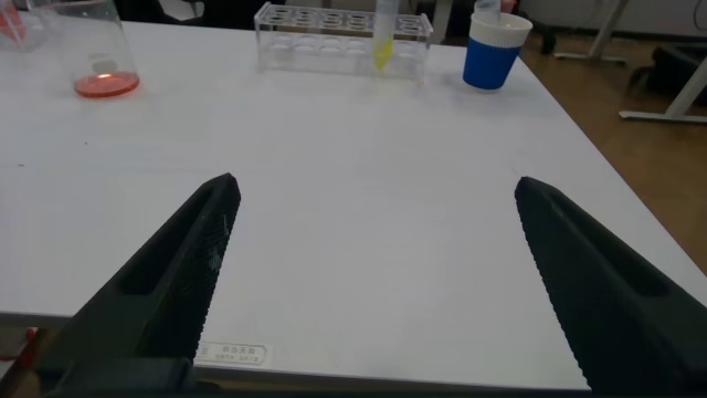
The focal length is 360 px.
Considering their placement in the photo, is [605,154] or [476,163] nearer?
[476,163]

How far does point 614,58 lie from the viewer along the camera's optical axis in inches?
106.37

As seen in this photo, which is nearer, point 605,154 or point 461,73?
point 461,73

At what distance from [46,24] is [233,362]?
0.404 m

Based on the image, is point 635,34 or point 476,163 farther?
point 635,34

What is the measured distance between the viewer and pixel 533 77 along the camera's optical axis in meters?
0.555

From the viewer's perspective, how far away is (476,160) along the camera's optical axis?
0.384 metres

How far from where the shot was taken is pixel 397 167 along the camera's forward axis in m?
0.368

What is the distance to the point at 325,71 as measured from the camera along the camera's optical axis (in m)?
0.520

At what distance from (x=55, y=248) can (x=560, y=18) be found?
3800 mm

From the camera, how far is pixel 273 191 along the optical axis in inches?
12.93

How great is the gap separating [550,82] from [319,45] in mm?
2350

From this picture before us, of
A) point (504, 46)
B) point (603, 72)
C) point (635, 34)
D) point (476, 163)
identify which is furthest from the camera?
point (635, 34)

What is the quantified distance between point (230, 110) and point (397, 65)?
0.810 ft

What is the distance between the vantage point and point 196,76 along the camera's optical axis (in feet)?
1.602

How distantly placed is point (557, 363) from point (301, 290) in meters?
0.173

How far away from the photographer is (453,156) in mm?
389

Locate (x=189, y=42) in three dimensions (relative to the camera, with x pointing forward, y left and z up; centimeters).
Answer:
(57.4, 26.0, 25.8)

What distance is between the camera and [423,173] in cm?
36.4

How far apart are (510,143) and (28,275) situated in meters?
0.459

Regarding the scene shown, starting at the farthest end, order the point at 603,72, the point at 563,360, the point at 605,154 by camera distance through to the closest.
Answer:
the point at 603,72, the point at 605,154, the point at 563,360

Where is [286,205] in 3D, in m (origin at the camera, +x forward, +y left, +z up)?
(0.317, 0.056, -0.002)

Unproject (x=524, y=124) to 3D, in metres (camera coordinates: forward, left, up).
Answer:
(0.448, -0.218, 0.099)
